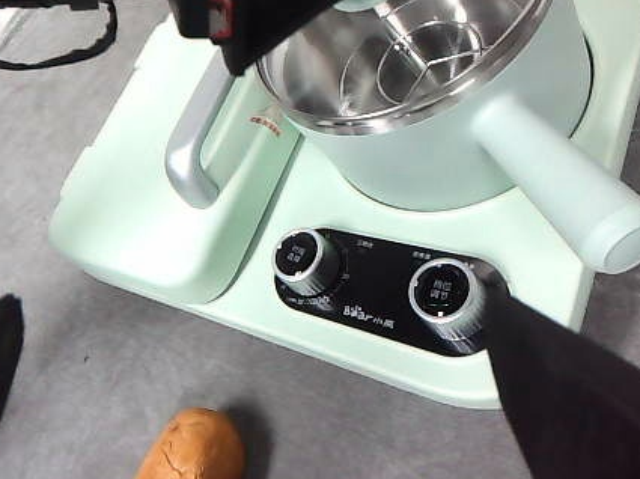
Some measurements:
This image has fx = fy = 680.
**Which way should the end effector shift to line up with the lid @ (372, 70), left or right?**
The answer is right.

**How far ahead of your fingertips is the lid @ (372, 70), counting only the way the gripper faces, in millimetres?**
255 mm or so.

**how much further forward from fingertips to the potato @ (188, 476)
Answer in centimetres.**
About 17.7 cm along the axis.

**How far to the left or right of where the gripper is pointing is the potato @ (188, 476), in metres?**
About 0.035 m to the left, I think.

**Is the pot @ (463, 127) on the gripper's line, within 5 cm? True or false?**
False.

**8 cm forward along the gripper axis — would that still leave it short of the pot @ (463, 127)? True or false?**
True.

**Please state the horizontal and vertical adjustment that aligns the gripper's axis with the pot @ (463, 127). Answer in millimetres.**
Move 93 mm to the right and 27 mm down.

